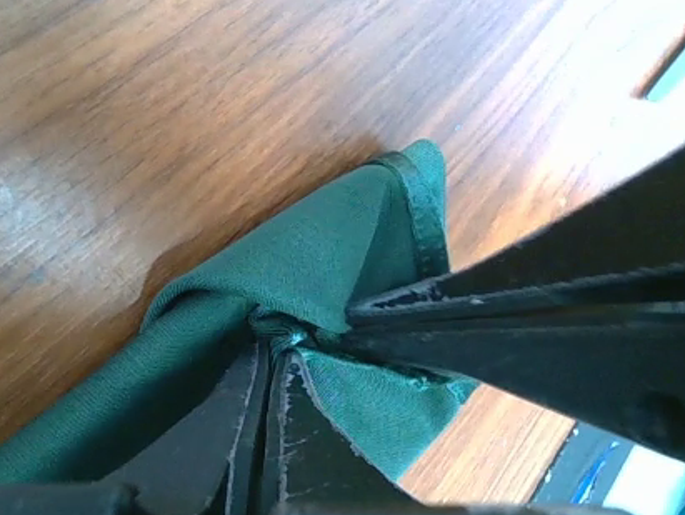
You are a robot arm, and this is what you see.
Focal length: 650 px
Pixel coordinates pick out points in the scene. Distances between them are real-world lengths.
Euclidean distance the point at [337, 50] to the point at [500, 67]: 7.9 centimetres.
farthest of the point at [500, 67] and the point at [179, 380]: The point at [500, 67].
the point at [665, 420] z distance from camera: 8.7 centimetres.
